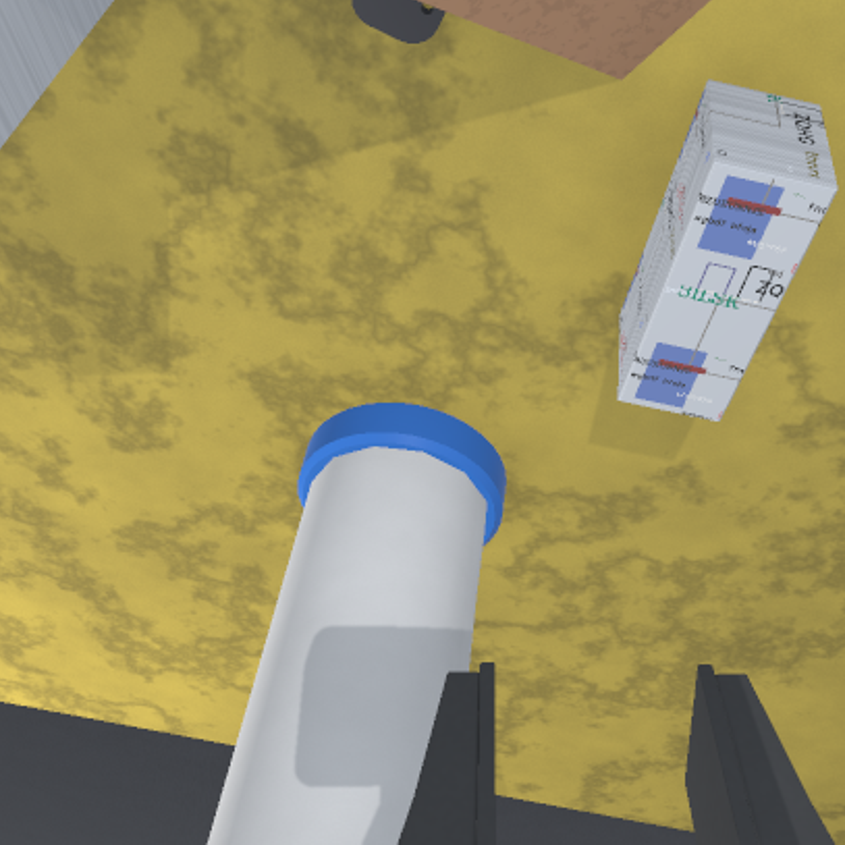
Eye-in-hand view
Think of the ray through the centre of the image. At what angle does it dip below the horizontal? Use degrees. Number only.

42

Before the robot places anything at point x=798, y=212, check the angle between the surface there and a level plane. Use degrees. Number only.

0

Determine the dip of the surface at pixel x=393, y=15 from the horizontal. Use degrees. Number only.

0

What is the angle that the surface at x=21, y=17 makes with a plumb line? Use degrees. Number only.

0

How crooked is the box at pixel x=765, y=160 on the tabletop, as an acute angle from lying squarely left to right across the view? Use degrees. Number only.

81

